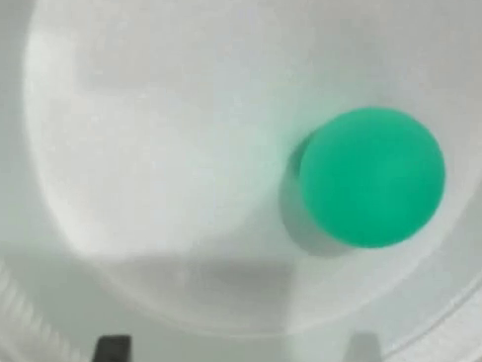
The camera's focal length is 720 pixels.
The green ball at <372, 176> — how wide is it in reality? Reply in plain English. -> Maybe 0.040 m.
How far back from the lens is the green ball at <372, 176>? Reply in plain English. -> Around 0.195 m.
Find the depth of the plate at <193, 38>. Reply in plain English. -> I'd say 0.197 m.
